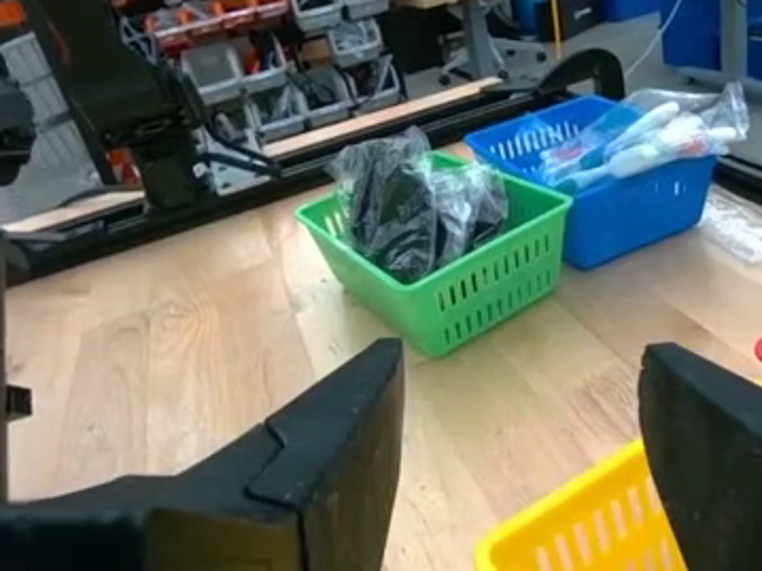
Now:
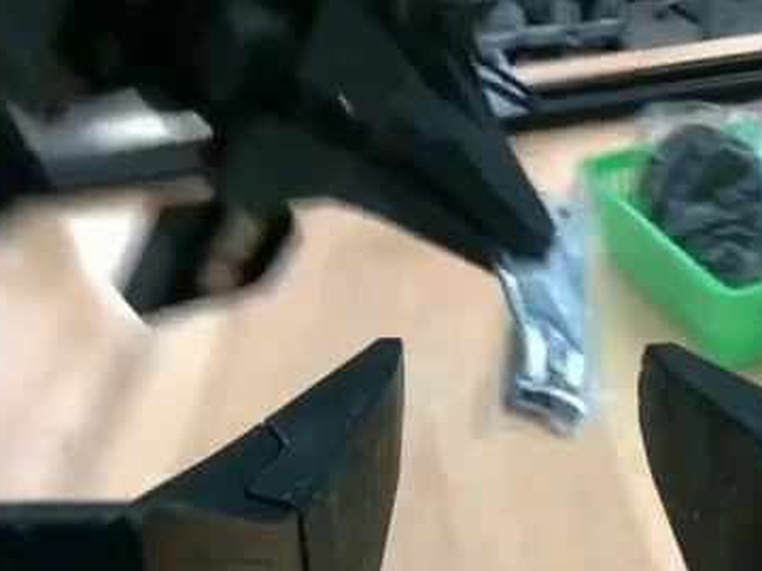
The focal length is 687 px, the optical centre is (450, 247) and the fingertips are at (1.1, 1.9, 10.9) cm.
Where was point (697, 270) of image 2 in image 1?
[382, 276]
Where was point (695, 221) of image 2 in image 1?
[384, 238]
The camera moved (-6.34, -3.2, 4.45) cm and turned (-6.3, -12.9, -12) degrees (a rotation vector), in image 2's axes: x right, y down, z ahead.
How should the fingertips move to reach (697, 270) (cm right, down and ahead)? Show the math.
Match in image 1: (382, 276)
Lens distortion: small
Corrected for the turn = (382, 276) rotated by (6.3, 12.9, 12) degrees = (540, 202)
Disparity in x = 540 − 697 = -157 px
Pixels from centre = 540 − 450 = 90 px
Depth = (focal length × move right − pixels from centre × move ahead) / disparity = (687 × (-6.34) − 90 × 4.45) / (-157) = (-4355.58 − 400.5) / (-157) = -4756.08 / (-157) = 30.3 cm
Right of the camera = (x − centre x) × depth / focal length = (697 − 450) × 30.3 / 687 = 10.9 cm
Down from the camera = (y − centre y) × depth / focal length = (270 − 247) × 30.3 / 687 = 1.0 cm
From the fingertips = (right, down, depth) − fingertips = (10.9, 1.0, 30.3) − (1.1, 1.9, 10.9) = (9.8, -0.9, 19.4) cm
Is that point where the fingertips would close? no
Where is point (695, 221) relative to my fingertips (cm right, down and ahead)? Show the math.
Match in image 1: (384, 238)
Lens distortion: small
Corrected for the turn = (384, 238) rotated by (6.3, 12.9, 12) degrees = (550, 165)
Disparity in x = 550 − 695 = -145 px
Pixels from centre = 550 − 450 = 100 px
Depth = (focal length × move right − pixels from centre × move ahead) / disparity = (687 × (-6.34) − 100 × 4.45) / (-145) = (-4355.58 − 445) / (-145) = -4800.58 / (-145) = 33.1 cm
Right of the camera = (x − centre x) × depth / focal length = (695 − 450) × 33.1 / 687 = 11.8 cm
Down from the camera = (y − centre y) × depth / focal length = (221 − 247) × 33.1 / 687 = -1.3 cm
From the fingertips = (right, down, depth) − fingertips = (11.8, -1.3, 33.1) − (1.1, 1.9, 10.9) = (10.7, -3.2, 22.2) cm
Is that point where the fingertips would close? no
